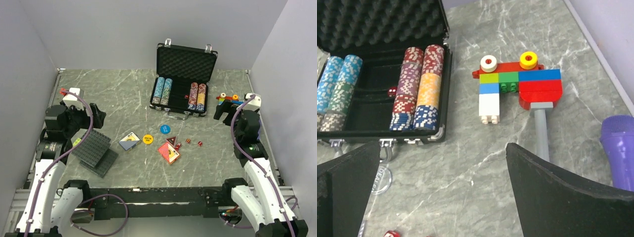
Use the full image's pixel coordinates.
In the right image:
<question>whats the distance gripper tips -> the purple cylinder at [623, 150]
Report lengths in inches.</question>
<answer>Distance is 10.5 in.</answer>
